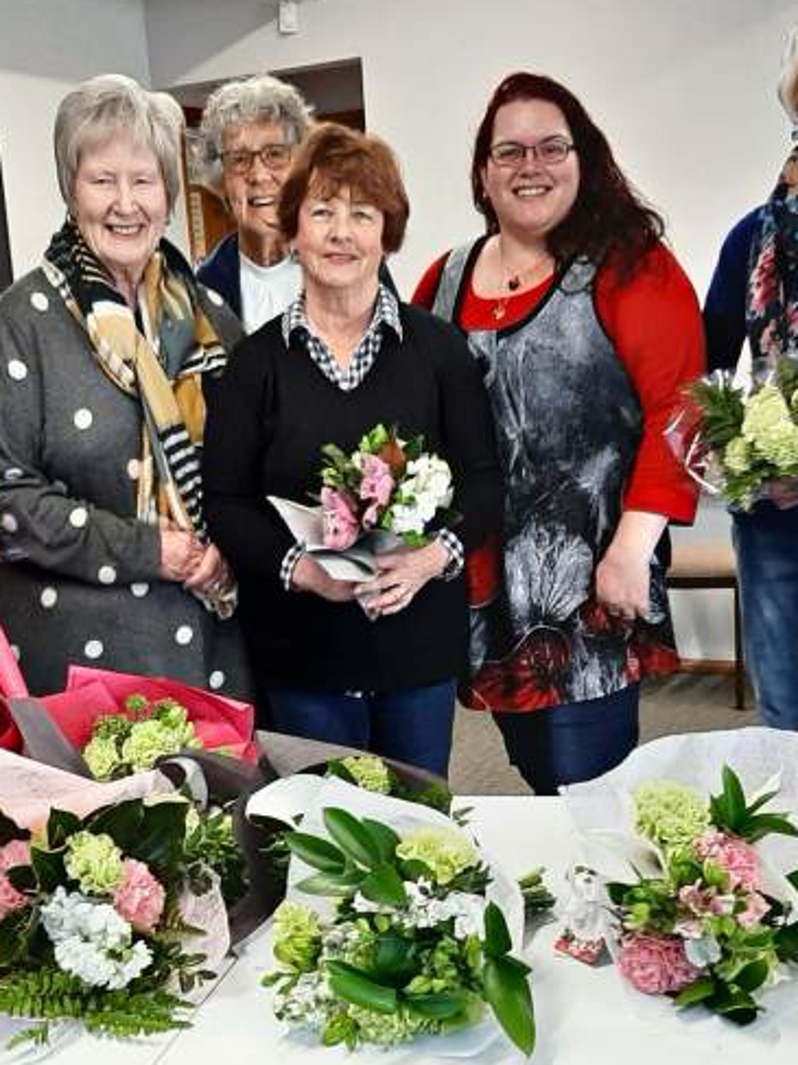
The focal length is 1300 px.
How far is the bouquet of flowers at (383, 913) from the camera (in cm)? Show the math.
Endpoints: (262, 978), (531, 976)
True span ~ 25.7 cm
Apparent span = sqrt((531 - 262)**2 + (978 - 976)**2) = 269 px
Depth = focal length * true span / apparent span = 1300 * 25.7 / 269 = 124.2 cm
